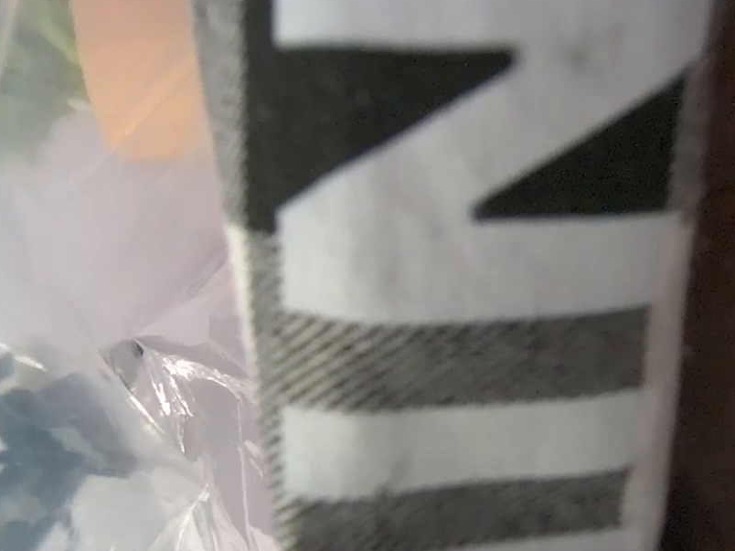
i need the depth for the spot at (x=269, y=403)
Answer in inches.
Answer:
2.4 inches.
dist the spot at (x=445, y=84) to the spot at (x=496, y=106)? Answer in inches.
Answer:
0.2 inches.
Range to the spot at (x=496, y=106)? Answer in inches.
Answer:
2.1 inches.
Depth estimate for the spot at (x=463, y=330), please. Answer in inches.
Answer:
2.2 inches.
